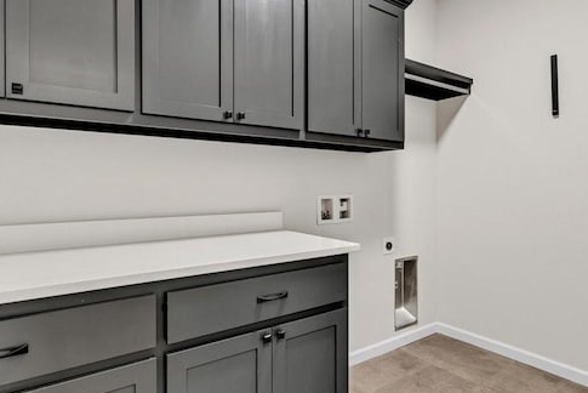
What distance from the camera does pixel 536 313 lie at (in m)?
2.45

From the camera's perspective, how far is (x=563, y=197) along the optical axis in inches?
90.6

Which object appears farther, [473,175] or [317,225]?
[473,175]

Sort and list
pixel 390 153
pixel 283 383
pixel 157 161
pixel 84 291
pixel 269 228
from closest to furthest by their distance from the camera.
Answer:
pixel 84 291, pixel 283 383, pixel 157 161, pixel 269 228, pixel 390 153

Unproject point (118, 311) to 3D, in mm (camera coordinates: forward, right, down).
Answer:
(1151, -515, 336)

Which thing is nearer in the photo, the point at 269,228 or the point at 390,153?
the point at 269,228

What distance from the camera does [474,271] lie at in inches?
110

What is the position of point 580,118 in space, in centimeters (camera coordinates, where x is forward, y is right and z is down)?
(221, 169, -46)

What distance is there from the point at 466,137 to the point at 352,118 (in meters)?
1.27

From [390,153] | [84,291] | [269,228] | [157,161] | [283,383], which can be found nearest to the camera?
[84,291]

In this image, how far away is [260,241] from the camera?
5.75 ft

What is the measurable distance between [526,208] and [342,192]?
1.22 meters

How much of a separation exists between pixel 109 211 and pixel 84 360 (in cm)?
73

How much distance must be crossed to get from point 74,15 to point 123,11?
0.16 meters

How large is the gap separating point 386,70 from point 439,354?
1.95 metres

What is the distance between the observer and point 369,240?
2.62 metres

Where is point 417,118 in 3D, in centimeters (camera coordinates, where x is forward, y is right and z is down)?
(289, 94, -59)

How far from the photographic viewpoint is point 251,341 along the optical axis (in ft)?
4.60

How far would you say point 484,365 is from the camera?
2481 mm

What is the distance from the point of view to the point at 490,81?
2.65 m

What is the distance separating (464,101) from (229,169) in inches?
74.1

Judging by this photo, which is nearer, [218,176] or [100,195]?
[100,195]

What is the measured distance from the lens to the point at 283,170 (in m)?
2.21
